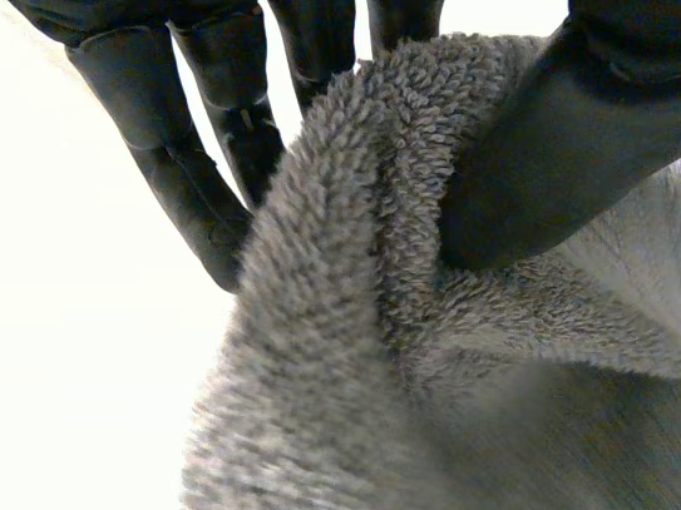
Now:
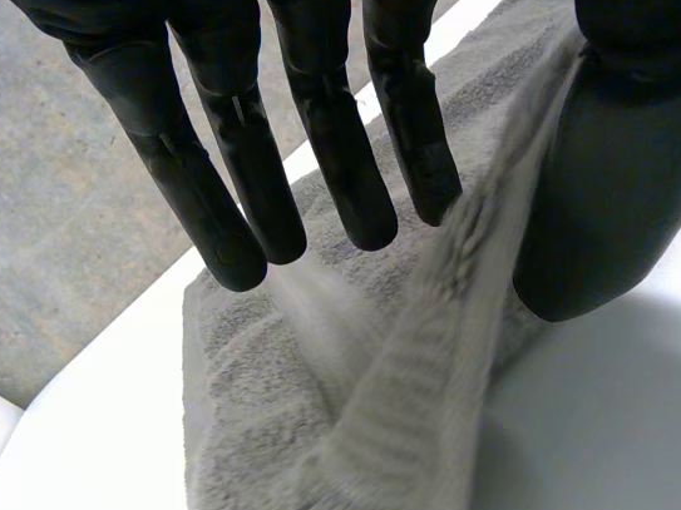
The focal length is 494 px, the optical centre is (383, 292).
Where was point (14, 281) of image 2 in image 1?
out of view
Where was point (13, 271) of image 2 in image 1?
out of view
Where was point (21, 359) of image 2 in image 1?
out of view
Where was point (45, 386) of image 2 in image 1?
out of view
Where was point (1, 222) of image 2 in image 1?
out of view
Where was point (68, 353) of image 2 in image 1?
out of view
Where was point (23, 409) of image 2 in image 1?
out of view
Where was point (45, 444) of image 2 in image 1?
out of view
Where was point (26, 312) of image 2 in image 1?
out of view
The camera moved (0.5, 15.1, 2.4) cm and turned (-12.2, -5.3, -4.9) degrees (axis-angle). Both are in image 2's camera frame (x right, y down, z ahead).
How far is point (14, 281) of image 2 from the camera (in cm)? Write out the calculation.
Same point in image 1: out of view, so can't triangulate
Depth ≈ 57.5 cm
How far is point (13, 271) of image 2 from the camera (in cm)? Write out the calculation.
Same point in image 1: out of view, so can't triangulate
Depth ≈ 57.1 cm
